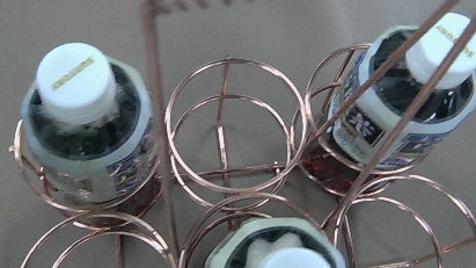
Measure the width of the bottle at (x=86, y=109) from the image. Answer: around 0.059 m
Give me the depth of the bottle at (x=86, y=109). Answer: around 0.226 m
